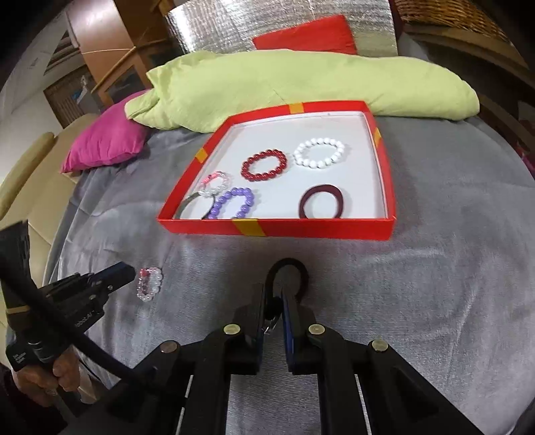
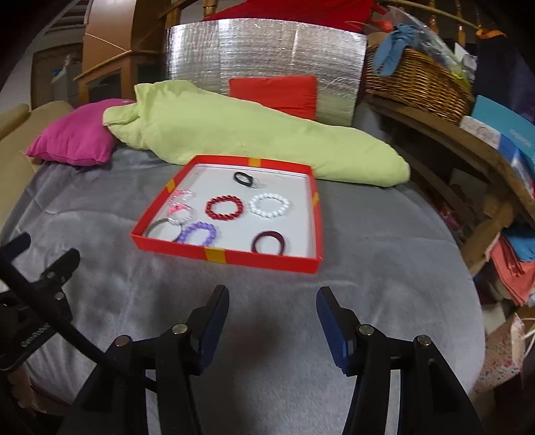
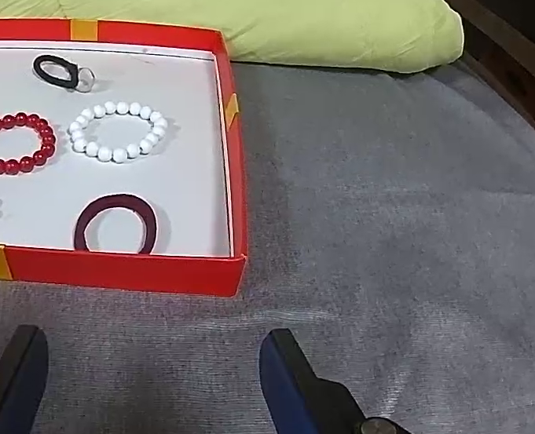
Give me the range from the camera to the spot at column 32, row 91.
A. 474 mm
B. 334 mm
B
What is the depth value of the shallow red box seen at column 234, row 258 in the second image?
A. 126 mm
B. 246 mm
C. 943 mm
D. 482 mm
B
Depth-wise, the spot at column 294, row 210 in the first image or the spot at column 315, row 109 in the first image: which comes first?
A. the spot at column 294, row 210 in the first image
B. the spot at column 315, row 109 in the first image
A
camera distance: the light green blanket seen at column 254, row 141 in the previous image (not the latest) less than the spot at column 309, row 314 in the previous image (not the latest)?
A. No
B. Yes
A
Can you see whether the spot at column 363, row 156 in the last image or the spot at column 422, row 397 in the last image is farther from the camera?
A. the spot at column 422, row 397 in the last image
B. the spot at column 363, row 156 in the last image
B
